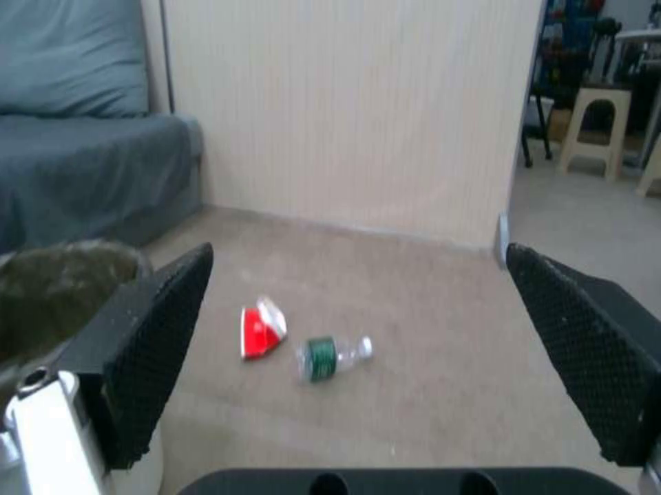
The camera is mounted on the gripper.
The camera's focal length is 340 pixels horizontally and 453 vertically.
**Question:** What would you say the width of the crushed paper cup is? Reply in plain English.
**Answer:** Somewhere near 10.0 cm.

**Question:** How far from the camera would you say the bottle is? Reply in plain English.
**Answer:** Approximately 63.4 cm.

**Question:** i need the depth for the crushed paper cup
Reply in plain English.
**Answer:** 75.8 cm, roughly.

